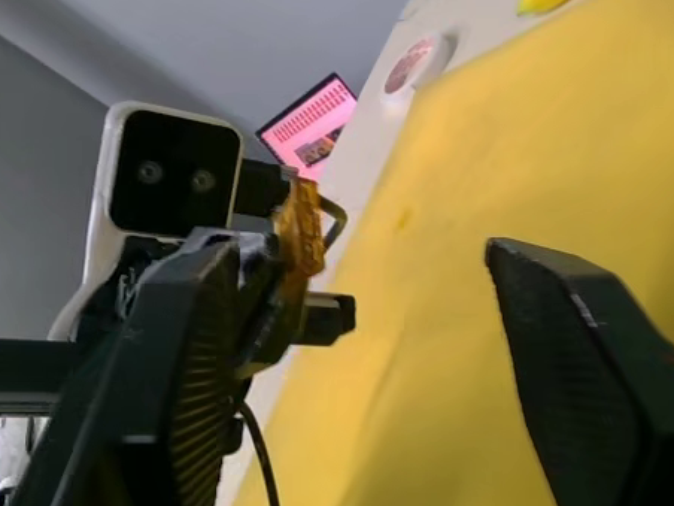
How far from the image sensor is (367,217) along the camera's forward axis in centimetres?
52.9

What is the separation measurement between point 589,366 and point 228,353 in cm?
5.7

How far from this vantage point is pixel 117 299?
0.602ft

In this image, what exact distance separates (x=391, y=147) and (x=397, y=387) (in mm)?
319

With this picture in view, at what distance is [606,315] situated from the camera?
0.073 metres

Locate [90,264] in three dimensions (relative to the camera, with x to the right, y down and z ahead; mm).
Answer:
(-84, 4, 196)

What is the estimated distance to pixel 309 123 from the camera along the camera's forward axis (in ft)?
3.787

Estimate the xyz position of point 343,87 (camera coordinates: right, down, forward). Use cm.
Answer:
(1.1, -29.5, 102.8)

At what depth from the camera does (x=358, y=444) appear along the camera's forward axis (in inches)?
13.84

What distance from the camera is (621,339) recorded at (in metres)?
0.070

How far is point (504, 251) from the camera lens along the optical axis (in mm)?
107

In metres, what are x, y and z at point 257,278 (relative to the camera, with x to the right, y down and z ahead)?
(-0.016, 0.005, 0.117)

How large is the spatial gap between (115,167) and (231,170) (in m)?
0.040

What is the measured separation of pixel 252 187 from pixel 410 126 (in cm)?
37.5

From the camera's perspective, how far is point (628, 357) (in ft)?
0.223

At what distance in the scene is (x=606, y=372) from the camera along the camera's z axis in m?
0.068
